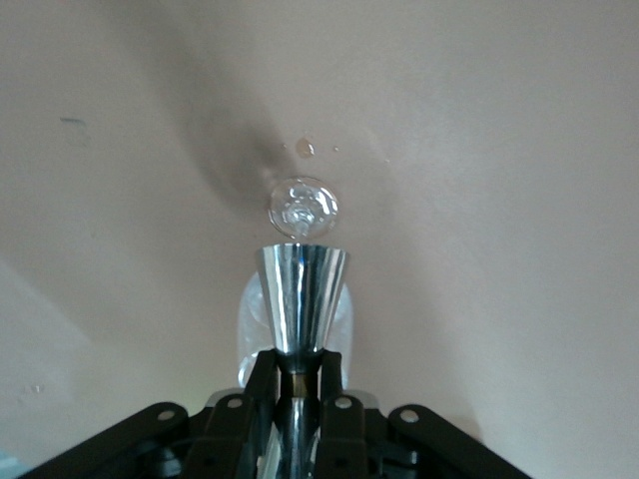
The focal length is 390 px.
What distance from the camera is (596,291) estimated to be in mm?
447

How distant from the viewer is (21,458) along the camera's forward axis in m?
0.643

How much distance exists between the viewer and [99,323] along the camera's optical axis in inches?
18.37

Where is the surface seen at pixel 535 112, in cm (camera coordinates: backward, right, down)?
(-32.8, 18.2, -11.3)

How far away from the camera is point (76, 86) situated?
12.27 inches

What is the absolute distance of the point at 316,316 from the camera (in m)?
0.145

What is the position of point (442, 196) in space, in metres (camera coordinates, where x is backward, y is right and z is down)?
(-0.373, 0.116, -0.046)

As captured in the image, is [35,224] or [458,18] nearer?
[458,18]

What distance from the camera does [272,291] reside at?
147 mm

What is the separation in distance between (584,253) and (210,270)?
40.7cm

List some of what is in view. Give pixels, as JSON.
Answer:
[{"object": "glass", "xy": [303, 210]}]

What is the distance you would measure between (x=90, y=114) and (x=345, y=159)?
0.728 ft

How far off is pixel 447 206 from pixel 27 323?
1.662ft

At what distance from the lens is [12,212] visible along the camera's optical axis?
1.238 feet

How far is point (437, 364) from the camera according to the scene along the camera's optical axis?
519mm

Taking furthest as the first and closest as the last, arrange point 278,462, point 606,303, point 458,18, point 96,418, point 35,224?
point 96,418 > point 606,303 > point 35,224 > point 458,18 > point 278,462

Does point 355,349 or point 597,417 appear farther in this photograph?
point 597,417

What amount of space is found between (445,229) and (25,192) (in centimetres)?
41.1
